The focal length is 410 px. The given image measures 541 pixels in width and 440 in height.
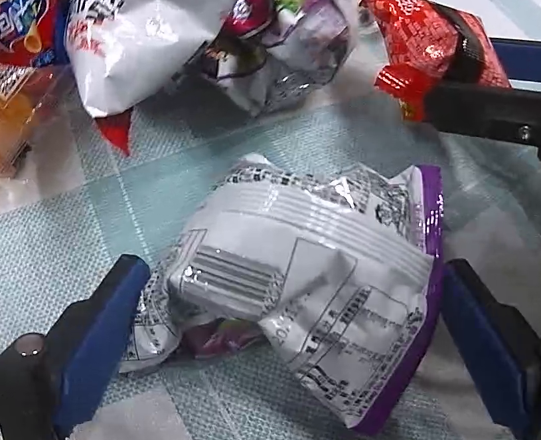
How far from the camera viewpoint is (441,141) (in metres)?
0.207

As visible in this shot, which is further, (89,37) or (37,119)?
(37,119)

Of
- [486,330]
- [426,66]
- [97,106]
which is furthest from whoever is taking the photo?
[426,66]

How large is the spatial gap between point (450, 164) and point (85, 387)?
0.637 ft

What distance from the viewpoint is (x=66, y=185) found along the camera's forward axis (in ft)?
0.546

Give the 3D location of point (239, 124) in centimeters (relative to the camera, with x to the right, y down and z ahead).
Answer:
(-1.5, -4.5, 19.1)

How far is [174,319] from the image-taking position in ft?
0.392

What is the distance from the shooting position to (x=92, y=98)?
0.351ft

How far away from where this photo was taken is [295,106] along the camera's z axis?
20.0cm

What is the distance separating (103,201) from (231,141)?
2.54 inches

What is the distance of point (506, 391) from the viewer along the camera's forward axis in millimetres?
72

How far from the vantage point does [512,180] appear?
20.3 cm

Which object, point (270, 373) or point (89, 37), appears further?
point (270, 373)

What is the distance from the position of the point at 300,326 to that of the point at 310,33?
0.381 feet

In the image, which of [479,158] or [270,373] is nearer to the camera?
[270,373]

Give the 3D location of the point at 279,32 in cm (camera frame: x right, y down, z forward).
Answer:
(0.3, -7.6, 15.4)

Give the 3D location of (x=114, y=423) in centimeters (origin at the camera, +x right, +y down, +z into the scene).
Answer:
(-5.6, 7.6, 12.8)

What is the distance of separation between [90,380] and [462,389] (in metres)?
0.138

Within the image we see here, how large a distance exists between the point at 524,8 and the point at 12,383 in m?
0.438

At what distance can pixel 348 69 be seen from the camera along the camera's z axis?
0.220m

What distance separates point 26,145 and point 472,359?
18.5 cm

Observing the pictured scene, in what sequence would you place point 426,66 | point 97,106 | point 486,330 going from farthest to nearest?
point 426,66, point 97,106, point 486,330

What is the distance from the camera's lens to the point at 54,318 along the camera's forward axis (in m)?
0.141
